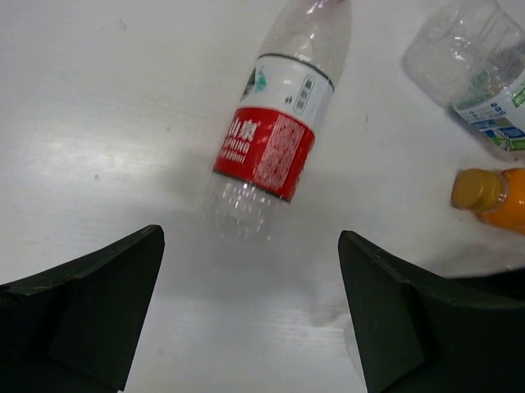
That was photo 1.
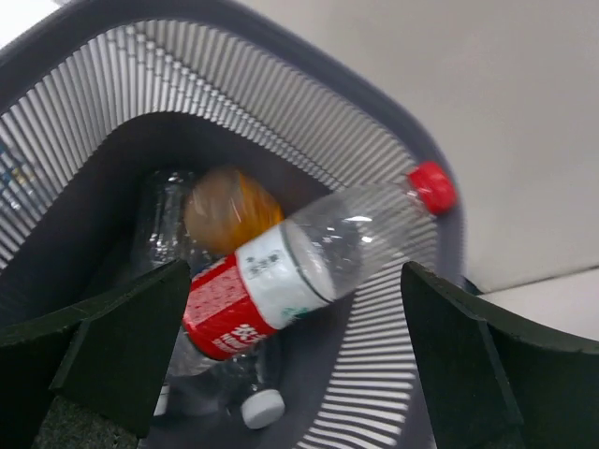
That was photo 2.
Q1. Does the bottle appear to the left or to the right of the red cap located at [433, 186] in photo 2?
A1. Left.

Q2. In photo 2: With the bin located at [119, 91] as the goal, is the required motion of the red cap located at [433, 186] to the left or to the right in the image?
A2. Left.

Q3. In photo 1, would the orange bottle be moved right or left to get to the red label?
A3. Left.

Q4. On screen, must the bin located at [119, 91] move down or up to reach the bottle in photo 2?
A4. Down.

